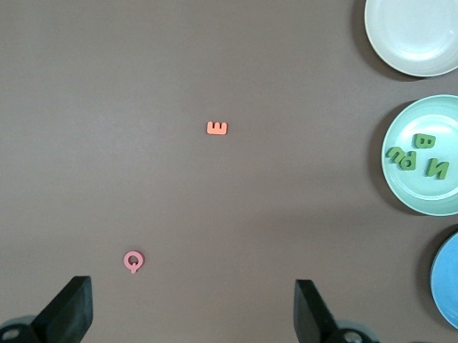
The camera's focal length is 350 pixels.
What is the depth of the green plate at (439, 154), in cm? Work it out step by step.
Actual span ≈ 19.8 cm
Opposite edges: (439, 95), (439, 215)
Apparent span = 215 - 95 = 120 px
Depth = focal length × actual span / apparent span = 350 × 19.8 / 120 = 57.8 cm
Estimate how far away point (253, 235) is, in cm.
59.3
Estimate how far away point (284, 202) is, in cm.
59.0
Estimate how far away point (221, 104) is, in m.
0.584
